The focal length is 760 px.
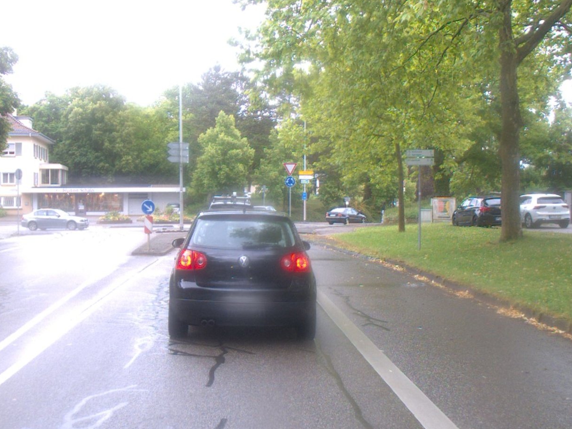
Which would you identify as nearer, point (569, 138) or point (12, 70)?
point (12, 70)

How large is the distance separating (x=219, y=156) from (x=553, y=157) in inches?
1537

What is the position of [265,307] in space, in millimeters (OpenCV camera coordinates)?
(-225, 958, 8136)

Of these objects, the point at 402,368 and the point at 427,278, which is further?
the point at 427,278

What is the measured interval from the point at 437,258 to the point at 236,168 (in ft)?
194

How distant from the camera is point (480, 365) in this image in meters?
7.86

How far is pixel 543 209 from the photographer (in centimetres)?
3405

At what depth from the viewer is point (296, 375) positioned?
23.2 ft

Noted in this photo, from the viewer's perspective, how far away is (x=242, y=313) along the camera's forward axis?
8081 millimetres

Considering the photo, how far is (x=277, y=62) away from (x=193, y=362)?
1270 cm

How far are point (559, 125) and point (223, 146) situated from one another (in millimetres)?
39042

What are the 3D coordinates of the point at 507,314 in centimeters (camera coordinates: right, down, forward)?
(336, 145, 1181)

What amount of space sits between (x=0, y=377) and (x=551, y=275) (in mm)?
11654

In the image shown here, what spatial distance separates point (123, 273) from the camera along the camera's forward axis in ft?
54.5

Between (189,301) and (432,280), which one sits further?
(432,280)

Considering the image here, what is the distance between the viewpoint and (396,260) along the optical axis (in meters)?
21.2

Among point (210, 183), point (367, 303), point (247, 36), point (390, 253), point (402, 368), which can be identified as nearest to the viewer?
point (402, 368)

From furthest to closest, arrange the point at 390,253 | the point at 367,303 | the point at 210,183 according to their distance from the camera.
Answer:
the point at 210,183 > the point at 390,253 > the point at 367,303

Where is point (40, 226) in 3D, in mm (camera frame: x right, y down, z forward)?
(-16214, 776, 48891)

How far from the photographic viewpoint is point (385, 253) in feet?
75.7

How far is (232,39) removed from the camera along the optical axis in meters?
19.3

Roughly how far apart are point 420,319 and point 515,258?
791cm

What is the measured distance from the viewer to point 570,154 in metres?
46.8
